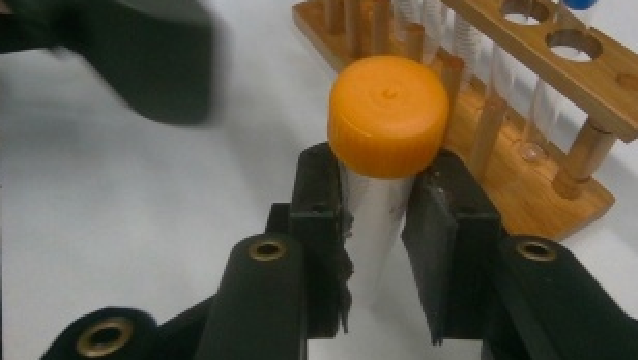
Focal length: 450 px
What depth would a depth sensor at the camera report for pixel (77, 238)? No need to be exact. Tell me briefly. It's roughly 0.25 meters from the lens.
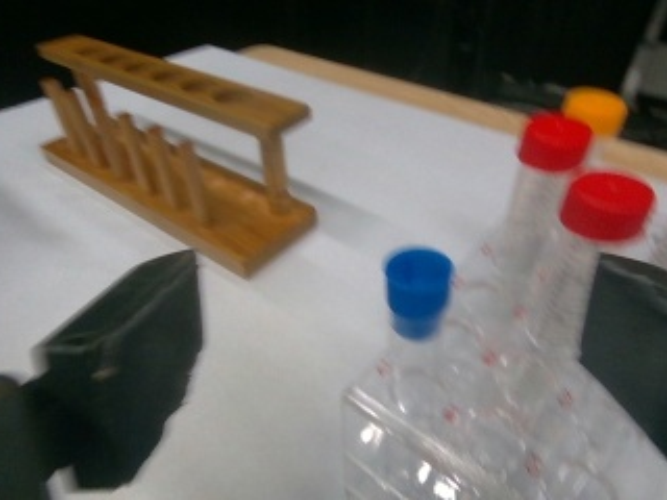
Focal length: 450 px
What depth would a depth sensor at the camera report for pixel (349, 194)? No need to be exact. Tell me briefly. It's roughly 0.34 meters from the lens.
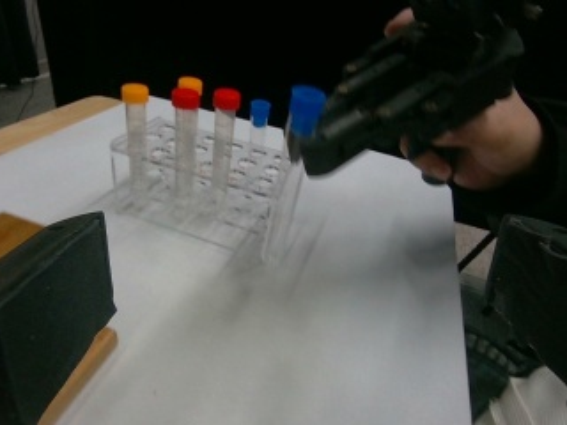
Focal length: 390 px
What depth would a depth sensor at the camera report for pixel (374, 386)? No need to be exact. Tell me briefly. It's roughly 0.25 meters from the lens.
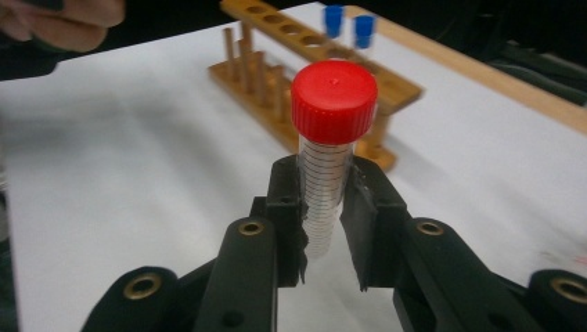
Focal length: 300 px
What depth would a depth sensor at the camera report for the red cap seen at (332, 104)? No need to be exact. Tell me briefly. It's roughly 0.06 meters from the lens.
